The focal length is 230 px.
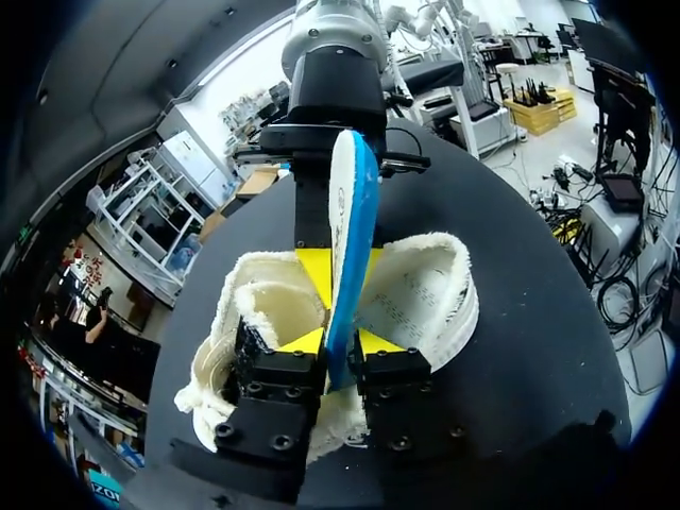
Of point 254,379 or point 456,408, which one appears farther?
point 456,408

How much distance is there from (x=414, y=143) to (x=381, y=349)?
0.33m

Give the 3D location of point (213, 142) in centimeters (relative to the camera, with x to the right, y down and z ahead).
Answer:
(-272.2, -224.1, 377.7)

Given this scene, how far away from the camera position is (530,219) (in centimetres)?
14.4

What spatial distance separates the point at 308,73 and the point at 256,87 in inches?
192.67

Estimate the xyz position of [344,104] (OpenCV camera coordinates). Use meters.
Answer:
(0.001, -0.089, 0.118)

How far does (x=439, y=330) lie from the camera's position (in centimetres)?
10.7

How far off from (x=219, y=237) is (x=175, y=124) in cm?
481.1

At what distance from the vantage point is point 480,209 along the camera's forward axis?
181mm

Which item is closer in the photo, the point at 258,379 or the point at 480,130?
the point at 258,379

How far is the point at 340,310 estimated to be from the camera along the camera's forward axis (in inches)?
3.64

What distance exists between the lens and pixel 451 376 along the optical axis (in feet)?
0.37

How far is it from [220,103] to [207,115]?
0.41 metres

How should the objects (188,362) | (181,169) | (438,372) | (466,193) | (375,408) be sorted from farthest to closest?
1. (181,169)
2. (188,362)
3. (466,193)
4. (438,372)
5. (375,408)

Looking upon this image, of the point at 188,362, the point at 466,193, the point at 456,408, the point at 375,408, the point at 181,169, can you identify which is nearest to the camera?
the point at 375,408

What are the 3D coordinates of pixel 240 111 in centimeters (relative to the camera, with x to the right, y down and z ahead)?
(-215.5, -293.2, 374.9)

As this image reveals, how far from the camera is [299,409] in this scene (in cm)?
6.4

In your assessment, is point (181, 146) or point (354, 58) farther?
point (181, 146)

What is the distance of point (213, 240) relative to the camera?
1.913ft

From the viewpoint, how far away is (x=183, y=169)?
300.4 cm

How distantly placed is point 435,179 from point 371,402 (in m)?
0.25

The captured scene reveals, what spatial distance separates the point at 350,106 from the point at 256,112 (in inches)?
195.38

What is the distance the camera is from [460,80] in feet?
2.66
